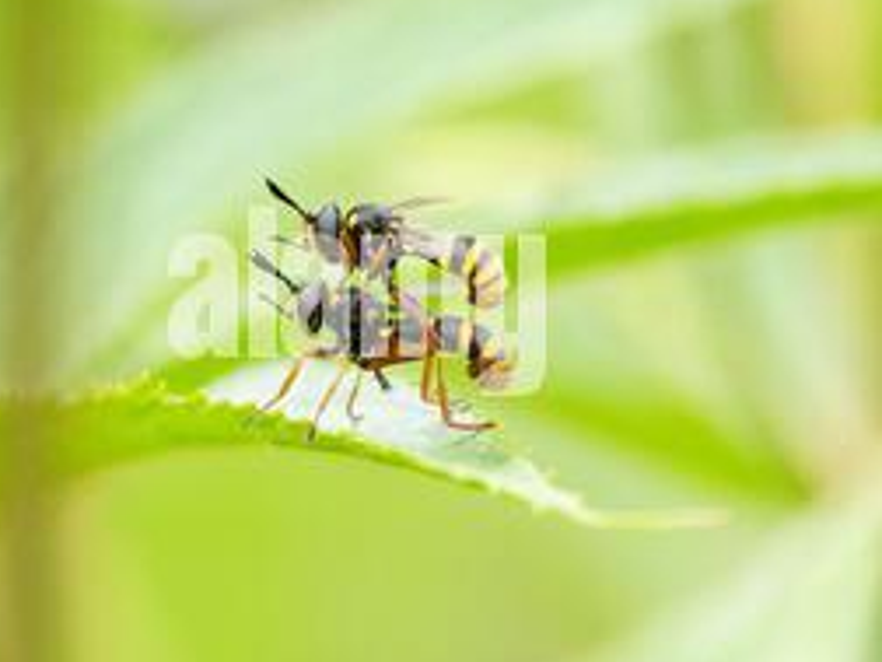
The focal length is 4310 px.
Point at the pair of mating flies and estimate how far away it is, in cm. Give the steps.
Position in the image: (383, 302)
Edges: (281, 239), (509, 376)
Size in the image = √((509 − 281)² + (376 − 239)²) = 266 px
Real size ≈ 1.2 cm
Distance = focal length × real size / size in the image = 4310 × 1.2 / 266 = 19.4 cm
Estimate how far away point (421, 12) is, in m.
0.242
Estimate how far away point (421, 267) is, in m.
0.198
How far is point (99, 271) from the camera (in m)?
0.216
